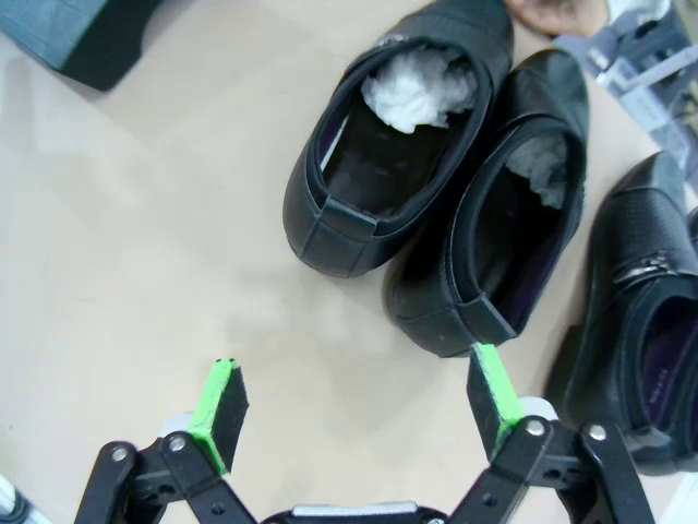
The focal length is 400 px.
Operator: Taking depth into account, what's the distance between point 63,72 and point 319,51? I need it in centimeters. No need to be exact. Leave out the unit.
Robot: 19
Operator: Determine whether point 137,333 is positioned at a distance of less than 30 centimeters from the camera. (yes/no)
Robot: yes
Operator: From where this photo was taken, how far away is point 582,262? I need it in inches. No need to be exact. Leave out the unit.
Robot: 11
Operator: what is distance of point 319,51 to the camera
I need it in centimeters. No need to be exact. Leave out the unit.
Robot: 27
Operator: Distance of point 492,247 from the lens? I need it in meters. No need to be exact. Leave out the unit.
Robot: 0.24
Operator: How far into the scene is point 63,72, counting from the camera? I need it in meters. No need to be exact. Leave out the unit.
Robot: 0.19
